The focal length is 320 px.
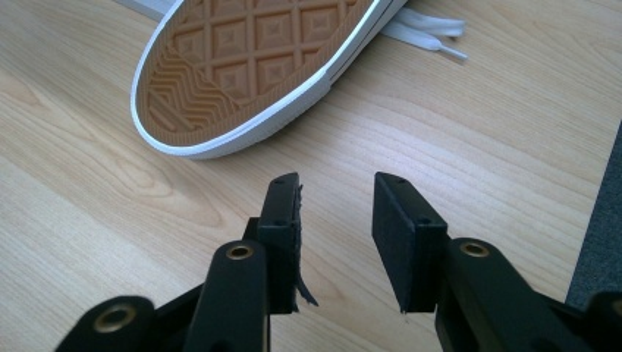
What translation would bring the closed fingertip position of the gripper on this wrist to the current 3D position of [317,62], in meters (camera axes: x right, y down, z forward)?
(-0.005, -0.062, 0.045)

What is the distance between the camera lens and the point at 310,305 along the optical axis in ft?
0.557

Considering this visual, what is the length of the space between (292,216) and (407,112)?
15.2 cm

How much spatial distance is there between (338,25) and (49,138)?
0.645 ft

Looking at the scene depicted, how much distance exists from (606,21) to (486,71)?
0.332 ft

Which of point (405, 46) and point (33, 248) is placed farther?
point (405, 46)

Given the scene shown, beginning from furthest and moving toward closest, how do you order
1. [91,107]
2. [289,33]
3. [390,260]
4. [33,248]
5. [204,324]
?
[91,107]
[33,248]
[289,33]
[390,260]
[204,324]

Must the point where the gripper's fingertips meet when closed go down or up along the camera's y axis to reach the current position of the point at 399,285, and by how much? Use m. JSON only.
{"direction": "down", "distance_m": 0.022}

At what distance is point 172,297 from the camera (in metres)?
0.172

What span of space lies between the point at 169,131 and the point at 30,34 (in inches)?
6.62

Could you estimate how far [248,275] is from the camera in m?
0.064

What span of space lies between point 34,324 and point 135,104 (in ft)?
0.423

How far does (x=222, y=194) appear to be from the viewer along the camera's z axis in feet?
0.627

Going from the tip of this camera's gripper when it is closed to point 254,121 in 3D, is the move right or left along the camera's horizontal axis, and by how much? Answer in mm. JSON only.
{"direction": "left", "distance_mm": 37}

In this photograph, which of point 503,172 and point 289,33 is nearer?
point 289,33

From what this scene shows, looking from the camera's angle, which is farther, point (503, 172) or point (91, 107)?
point (91, 107)

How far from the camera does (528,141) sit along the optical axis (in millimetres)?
199

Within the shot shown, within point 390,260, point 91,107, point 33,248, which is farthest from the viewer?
point 91,107

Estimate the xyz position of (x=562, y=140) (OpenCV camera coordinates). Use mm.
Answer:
(158, -22, 199)

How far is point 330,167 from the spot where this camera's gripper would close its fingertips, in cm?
8.4

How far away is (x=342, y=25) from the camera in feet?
0.523

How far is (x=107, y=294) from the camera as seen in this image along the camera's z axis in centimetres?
17.3

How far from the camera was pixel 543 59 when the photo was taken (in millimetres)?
219

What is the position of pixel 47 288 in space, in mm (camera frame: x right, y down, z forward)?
(-145, 62, 175)

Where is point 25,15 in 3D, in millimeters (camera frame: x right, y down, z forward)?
(-216, -122, 242)

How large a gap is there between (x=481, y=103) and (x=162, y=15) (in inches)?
9.06

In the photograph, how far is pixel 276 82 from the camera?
0.522 ft
